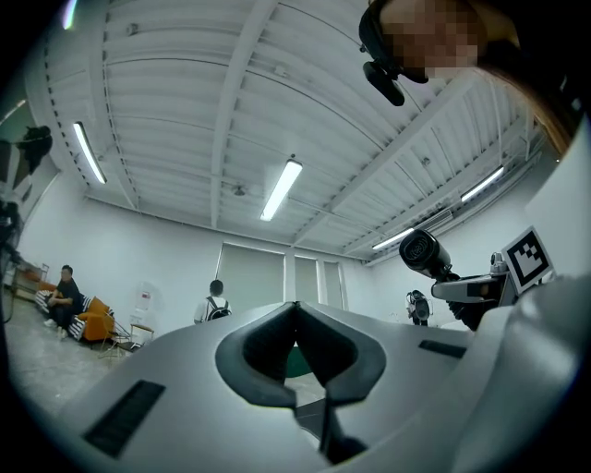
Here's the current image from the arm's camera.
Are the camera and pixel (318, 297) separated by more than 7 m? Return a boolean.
False
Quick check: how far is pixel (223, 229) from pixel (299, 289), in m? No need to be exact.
2.99 m.
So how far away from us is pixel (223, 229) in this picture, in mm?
3644 mm.
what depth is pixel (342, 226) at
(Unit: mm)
4135 mm.
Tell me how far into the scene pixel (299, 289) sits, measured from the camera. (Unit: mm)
4414 mm.
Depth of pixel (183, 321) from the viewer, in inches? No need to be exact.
100 in.
